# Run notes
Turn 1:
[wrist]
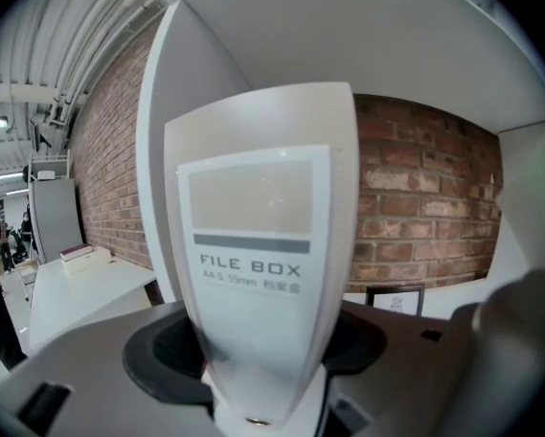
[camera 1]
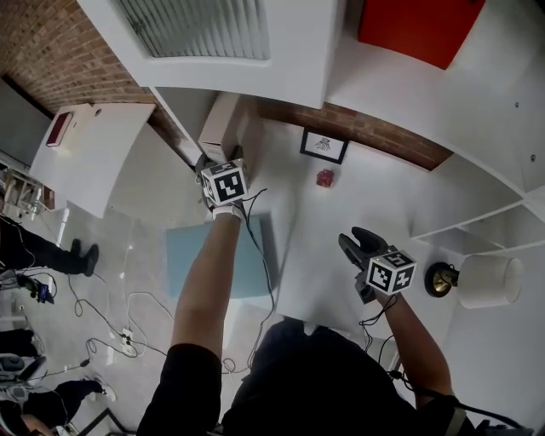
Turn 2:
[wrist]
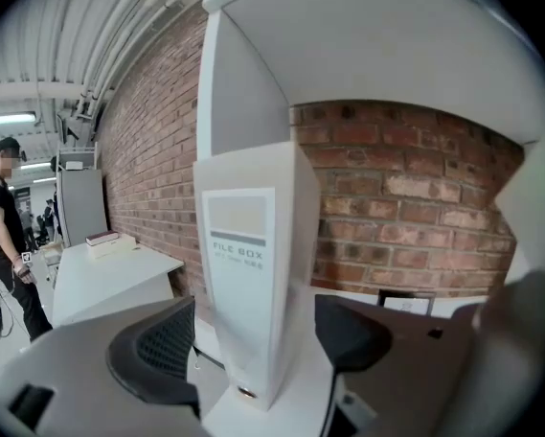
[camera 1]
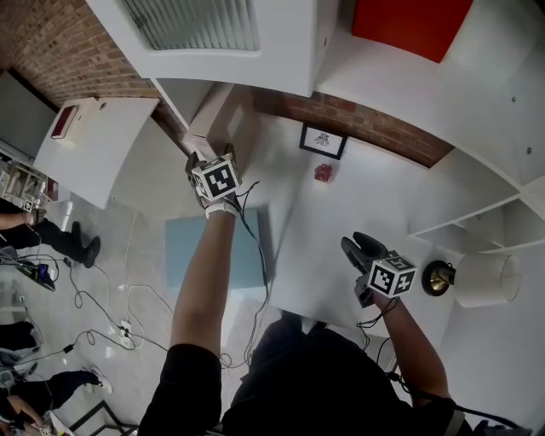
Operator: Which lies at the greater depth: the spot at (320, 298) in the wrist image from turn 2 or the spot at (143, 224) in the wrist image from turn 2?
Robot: The spot at (143, 224) in the wrist image from turn 2
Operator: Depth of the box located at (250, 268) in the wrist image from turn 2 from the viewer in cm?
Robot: Roughly 6.7 cm
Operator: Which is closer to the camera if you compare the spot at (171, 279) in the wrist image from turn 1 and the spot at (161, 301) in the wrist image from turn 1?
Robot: The spot at (171, 279) in the wrist image from turn 1
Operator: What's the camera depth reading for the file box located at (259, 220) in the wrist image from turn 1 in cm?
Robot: Roughly 5.4 cm
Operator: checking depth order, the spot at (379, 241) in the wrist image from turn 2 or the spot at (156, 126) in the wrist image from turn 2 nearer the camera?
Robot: The spot at (379, 241) in the wrist image from turn 2
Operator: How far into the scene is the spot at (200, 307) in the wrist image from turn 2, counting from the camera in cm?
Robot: Roughly 64.1 cm
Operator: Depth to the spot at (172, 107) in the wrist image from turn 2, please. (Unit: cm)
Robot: Roughly 50.0 cm
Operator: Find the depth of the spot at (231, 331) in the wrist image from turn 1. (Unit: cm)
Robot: Roughly 6.3 cm
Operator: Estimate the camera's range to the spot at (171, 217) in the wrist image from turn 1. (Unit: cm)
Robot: Roughly 5.9 cm
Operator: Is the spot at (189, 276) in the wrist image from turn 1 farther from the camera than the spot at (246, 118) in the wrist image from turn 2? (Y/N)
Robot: N
